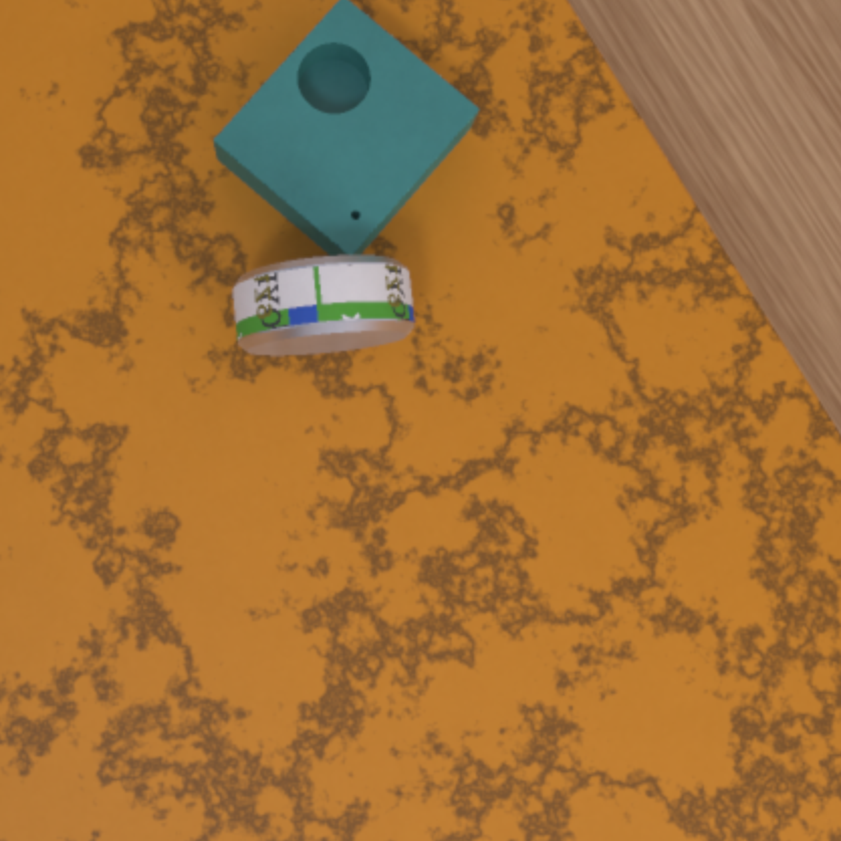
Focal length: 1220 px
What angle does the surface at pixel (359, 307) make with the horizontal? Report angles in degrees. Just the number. 21
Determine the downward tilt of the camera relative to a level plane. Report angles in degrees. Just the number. 83
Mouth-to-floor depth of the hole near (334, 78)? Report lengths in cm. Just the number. 2
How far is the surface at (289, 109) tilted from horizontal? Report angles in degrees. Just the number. 0
